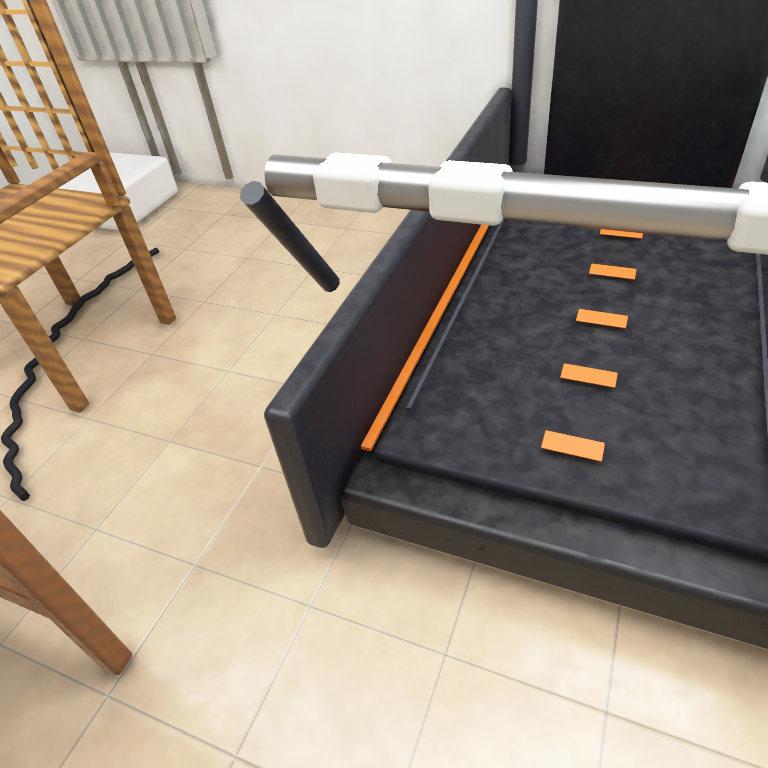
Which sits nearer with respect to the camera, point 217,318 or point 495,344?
point 495,344

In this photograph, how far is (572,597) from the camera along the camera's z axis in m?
1.23

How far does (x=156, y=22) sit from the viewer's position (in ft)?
7.74

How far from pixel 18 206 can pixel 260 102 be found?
1.33 meters

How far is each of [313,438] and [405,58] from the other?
1.65 m

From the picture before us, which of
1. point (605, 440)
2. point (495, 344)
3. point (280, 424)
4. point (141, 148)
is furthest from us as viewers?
point (141, 148)

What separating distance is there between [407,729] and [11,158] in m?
1.96

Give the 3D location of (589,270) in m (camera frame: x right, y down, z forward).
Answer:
(0.582, -0.321, 1.691)

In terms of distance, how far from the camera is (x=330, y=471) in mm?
1229

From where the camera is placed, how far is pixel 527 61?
1.99m

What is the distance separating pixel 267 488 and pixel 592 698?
856 millimetres

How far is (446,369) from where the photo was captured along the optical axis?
4.751 ft

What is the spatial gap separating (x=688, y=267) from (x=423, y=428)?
93.0 centimetres

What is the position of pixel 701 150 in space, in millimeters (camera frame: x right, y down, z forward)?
(992, -730, 1867)

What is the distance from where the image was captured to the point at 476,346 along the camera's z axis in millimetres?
1499

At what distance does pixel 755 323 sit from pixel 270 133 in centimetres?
201.4

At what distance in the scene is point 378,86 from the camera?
7.411 feet

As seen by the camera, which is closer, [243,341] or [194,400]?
[194,400]

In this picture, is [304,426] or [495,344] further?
[495,344]

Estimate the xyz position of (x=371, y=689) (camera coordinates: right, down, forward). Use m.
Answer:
(-0.024, 0.583, 1.140)

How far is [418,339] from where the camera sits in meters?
1.62

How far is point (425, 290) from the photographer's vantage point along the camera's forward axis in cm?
159.3

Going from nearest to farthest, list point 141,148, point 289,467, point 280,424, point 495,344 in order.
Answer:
1. point 280,424
2. point 289,467
3. point 495,344
4. point 141,148
